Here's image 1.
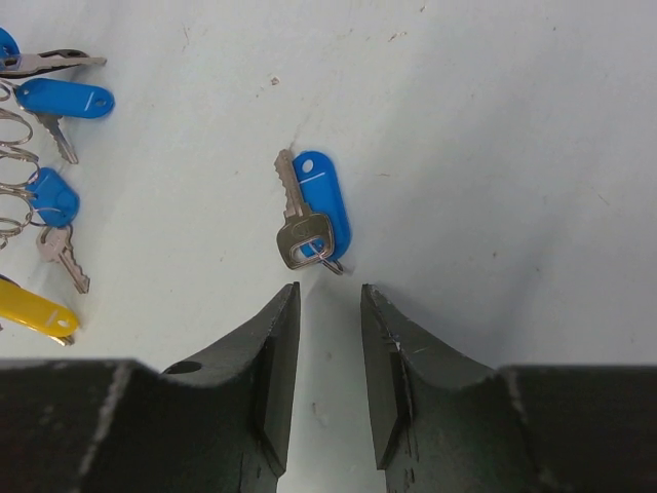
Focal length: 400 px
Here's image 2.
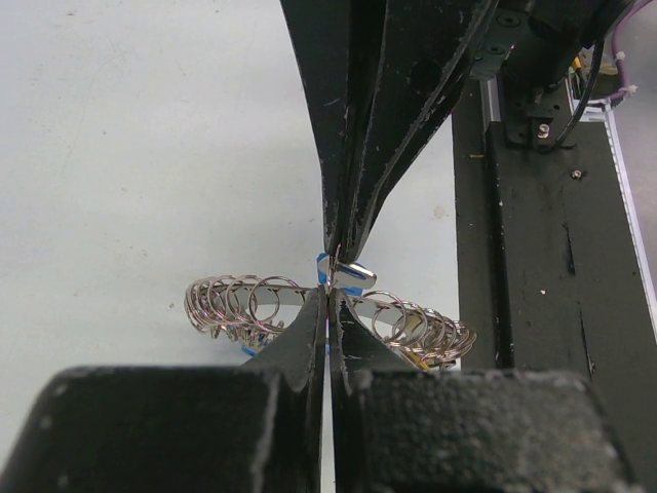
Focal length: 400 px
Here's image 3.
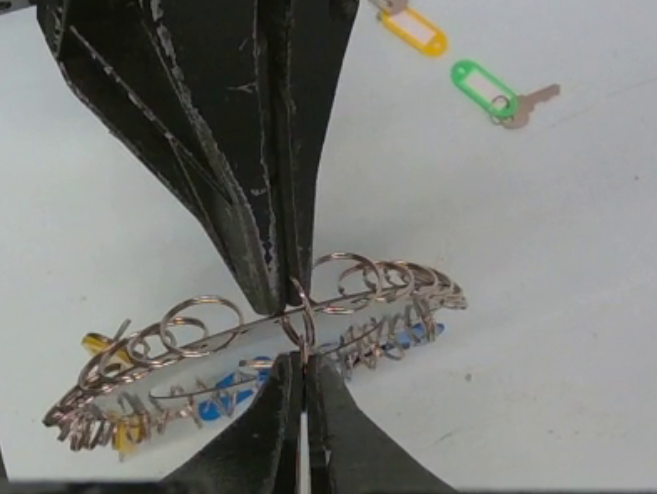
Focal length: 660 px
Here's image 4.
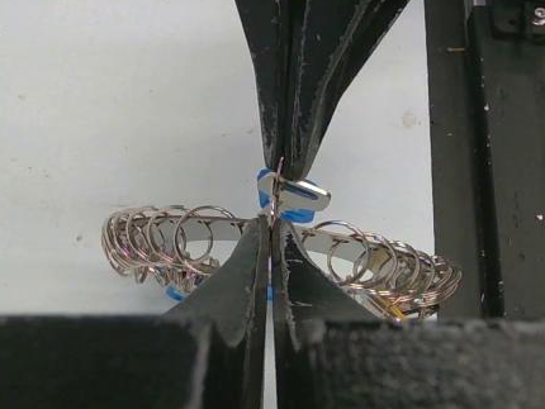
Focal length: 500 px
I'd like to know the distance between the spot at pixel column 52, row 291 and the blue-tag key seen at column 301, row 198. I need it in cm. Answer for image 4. 24.2 centimeters
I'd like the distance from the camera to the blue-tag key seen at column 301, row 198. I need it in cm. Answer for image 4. 16.8 centimeters
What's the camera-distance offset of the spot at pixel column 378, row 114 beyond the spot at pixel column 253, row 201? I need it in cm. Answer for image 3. 27.5 centimeters
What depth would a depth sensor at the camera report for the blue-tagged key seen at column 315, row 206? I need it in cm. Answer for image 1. 16.8 centimeters
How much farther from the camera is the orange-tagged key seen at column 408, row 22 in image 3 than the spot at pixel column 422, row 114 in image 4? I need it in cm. 6.0 centimeters
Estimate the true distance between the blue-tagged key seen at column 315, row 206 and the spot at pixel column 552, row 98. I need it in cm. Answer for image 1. 9.7 centimeters
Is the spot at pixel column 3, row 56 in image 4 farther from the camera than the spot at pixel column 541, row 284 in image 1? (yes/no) yes
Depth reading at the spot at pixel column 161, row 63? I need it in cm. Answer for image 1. 22.0 centimeters
